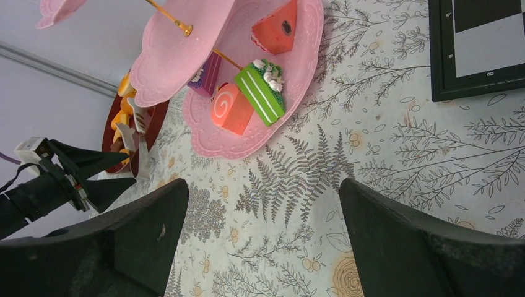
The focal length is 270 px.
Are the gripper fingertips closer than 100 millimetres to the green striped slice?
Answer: nope
